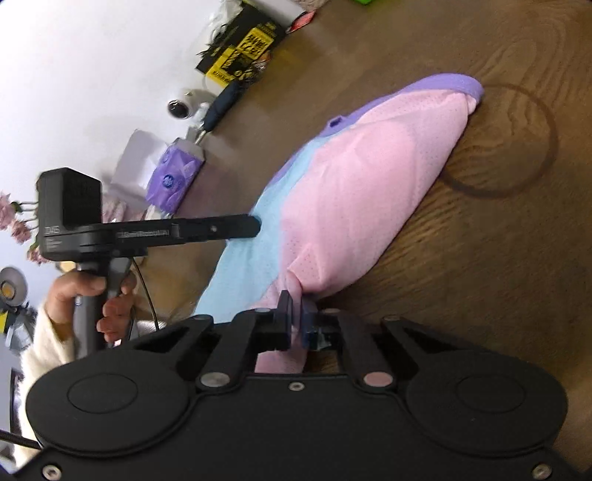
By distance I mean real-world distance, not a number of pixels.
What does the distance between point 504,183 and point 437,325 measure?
70 mm

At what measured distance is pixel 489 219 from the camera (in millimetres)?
98

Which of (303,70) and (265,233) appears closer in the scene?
(265,233)

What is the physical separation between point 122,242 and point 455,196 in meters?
0.20

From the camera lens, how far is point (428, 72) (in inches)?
5.96

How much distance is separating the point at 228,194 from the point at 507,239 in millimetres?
301

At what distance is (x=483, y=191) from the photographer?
0.10 metres

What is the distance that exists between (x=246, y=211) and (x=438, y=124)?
204mm

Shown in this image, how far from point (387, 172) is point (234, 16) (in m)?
0.52

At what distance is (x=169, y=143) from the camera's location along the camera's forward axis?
74.1 cm

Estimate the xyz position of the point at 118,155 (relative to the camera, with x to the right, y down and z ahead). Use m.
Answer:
(-0.575, -0.251, 0.737)

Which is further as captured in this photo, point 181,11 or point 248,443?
point 181,11

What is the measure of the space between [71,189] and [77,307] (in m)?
0.10

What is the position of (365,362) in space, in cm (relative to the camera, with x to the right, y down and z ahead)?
(1.7, 3.3, 6.3)

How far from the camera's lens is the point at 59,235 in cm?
15.1

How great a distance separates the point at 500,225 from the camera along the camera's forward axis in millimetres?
93

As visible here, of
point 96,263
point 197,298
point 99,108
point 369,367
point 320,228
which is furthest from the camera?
point 99,108

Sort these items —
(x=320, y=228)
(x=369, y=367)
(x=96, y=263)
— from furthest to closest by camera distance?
(x=96, y=263) > (x=320, y=228) > (x=369, y=367)

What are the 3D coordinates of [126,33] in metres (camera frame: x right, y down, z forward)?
(-0.409, -0.482, 0.436)

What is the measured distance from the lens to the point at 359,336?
0.08 metres

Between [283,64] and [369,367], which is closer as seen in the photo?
[369,367]

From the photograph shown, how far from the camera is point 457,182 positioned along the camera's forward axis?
0.379ft

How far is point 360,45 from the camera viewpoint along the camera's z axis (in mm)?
232
